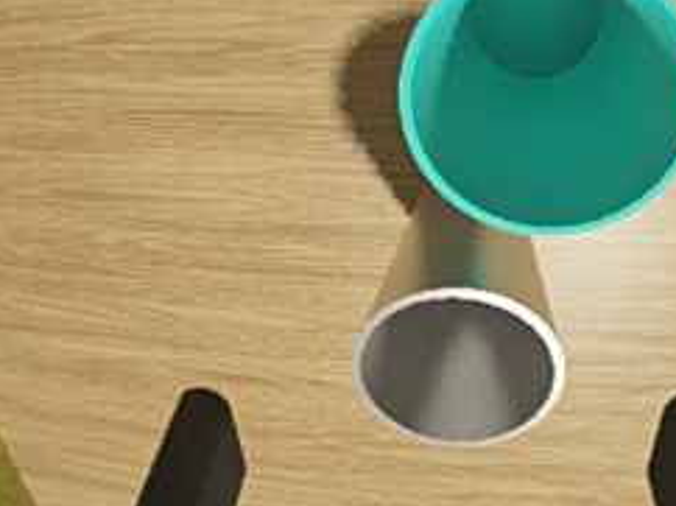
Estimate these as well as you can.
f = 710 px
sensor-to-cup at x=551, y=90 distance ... 27.8 cm.
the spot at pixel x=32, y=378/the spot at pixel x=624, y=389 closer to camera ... The spot at pixel x=624, y=389.
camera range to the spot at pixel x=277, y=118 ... 32.9 cm.
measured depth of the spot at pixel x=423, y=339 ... 30.0 cm.
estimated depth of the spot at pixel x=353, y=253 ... 36.1 cm.
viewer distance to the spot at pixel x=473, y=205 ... 21.2 cm.
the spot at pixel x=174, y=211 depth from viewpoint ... 37.0 cm.
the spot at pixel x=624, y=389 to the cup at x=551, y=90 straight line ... 19.2 cm.
